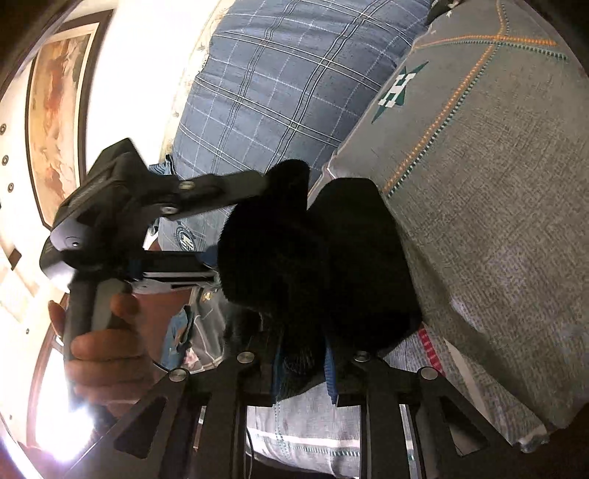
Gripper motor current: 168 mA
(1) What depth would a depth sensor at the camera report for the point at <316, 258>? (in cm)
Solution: 11.6 cm
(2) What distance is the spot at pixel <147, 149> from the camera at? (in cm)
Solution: 77.6 cm
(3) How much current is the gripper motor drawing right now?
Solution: 168 mA
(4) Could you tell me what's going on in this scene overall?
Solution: A hand on the left holds a black mechanical device, close to some soft black fabric. Beneath and behind them is patchwork cloth in grey and blue, with plaid areas and colourful stitching. A picture hangs on the pale wall, and a bright light shines at the lower left.
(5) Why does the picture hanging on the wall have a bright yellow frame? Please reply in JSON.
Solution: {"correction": "The frame isn't bright yellow; it is dark, around a picture in warm, pale tones."}
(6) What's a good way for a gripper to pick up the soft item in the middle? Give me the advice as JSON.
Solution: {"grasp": "Pinch a fold of the fabric between both fingers", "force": "gentle but firm", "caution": "Lift slowly and avoid catching the cloth underneath or touching the person's hand"}
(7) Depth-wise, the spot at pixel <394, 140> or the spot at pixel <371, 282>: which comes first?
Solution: the spot at pixel <371, 282>
